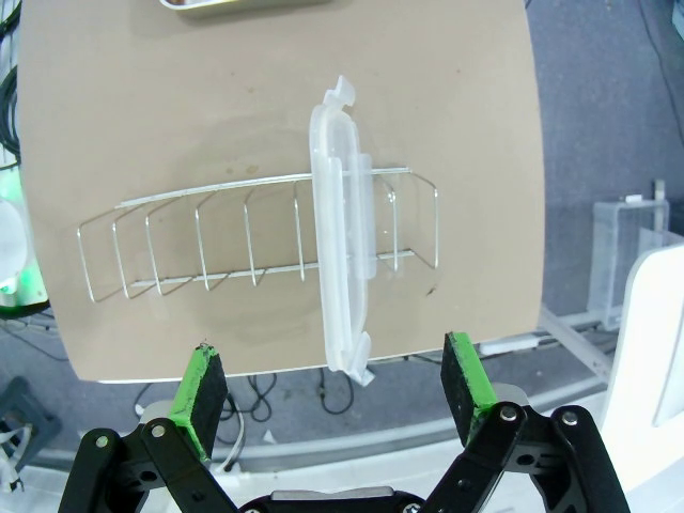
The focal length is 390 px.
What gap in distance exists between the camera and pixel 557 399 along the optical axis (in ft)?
5.095

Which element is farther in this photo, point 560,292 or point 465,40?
point 560,292

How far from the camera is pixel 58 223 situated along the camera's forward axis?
358mm

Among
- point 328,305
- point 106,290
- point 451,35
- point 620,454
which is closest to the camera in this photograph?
point 328,305

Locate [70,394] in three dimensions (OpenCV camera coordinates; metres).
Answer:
(-1.216, 0.579, 1.366)

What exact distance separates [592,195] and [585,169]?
114mm

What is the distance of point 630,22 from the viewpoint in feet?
3.754

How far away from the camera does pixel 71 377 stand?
1345 mm

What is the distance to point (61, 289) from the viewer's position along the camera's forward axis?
14.88 inches

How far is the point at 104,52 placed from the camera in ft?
1.032

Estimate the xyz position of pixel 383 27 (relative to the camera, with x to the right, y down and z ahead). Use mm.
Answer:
(40, -237, 339)

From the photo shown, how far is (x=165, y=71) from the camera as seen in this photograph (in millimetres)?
330

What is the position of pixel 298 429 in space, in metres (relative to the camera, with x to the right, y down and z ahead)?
(-0.181, 0.668, 1.486)

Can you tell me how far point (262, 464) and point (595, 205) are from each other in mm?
1736

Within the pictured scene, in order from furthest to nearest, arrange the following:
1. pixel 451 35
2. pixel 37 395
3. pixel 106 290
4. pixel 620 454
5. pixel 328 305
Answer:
pixel 37 395 > pixel 620 454 > pixel 106 290 > pixel 451 35 > pixel 328 305

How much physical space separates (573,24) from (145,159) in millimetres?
1607

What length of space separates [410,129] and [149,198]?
0.273m

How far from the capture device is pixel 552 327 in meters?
0.865

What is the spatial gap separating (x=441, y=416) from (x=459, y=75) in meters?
1.476

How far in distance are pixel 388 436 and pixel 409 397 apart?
198 mm

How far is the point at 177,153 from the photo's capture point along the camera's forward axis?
35.5 cm

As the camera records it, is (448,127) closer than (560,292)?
Yes
